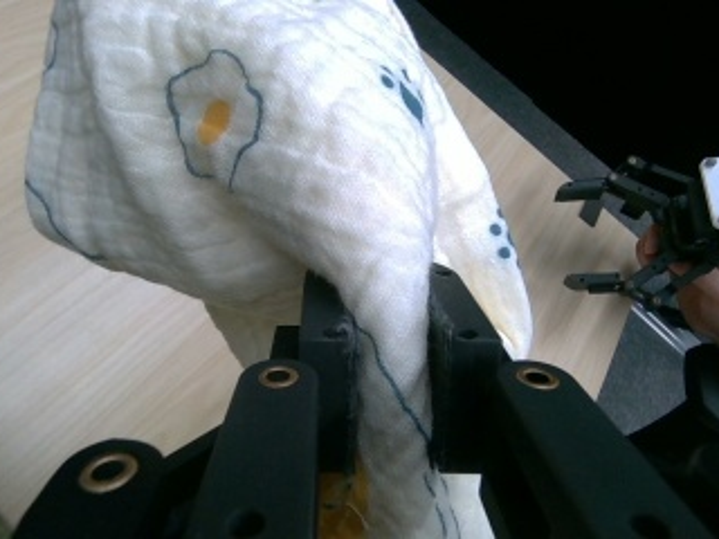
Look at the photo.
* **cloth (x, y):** (288,169)
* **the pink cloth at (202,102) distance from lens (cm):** Not in frame
